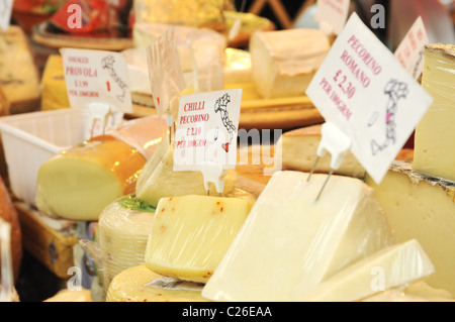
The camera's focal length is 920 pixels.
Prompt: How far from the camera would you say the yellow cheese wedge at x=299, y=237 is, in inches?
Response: Around 32.6 in.

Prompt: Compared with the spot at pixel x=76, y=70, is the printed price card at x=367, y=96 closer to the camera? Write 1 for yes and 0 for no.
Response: 1

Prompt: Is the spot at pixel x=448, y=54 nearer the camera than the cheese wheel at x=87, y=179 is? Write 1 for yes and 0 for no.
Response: 1

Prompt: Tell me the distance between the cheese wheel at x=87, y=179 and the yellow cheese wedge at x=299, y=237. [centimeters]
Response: Around 50.5 cm.

